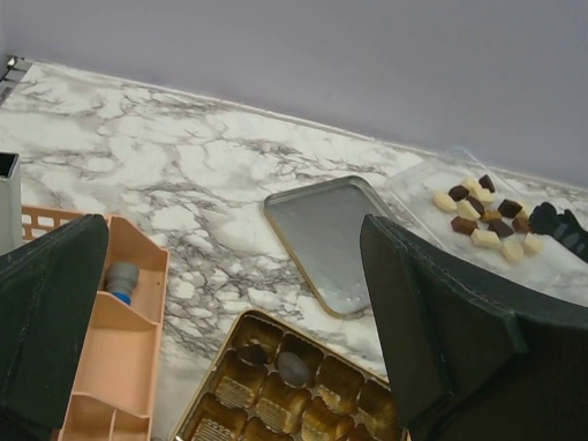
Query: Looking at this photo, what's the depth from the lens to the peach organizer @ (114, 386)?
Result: 0.387 m
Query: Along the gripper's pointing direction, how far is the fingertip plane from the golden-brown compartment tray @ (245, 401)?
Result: 0.021 m
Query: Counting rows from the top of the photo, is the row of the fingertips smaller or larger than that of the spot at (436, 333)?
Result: smaller
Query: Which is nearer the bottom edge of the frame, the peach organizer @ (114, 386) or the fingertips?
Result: the peach organizer @ (114, 386)
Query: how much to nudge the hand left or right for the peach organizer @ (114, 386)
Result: 0.112 m left
